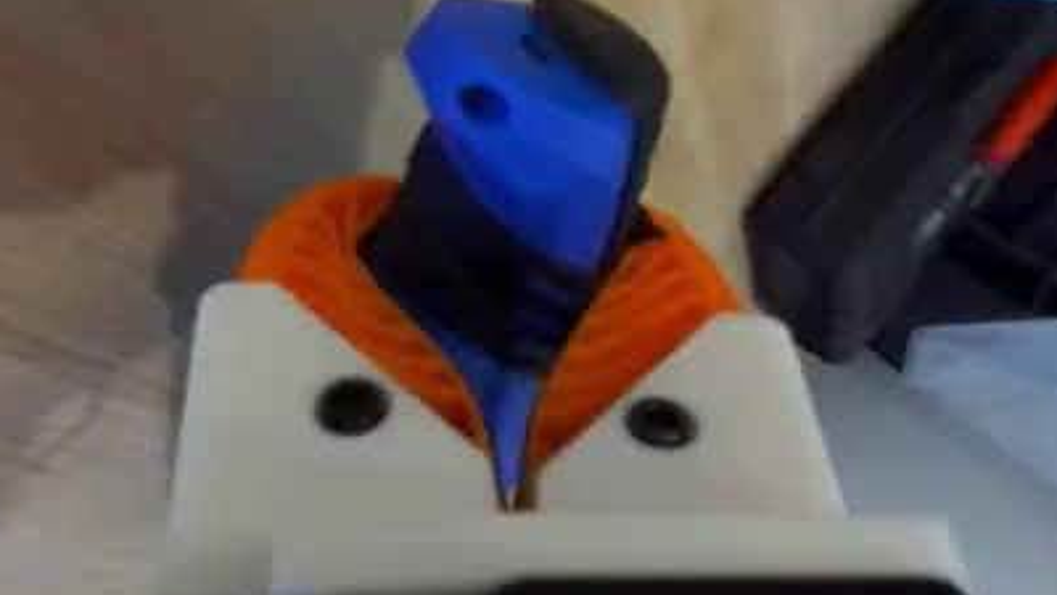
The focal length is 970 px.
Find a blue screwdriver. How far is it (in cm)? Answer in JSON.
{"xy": [524, 173], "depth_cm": 15.3}
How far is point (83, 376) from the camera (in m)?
0.20
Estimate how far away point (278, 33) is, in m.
0.19
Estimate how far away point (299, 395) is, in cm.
12.9
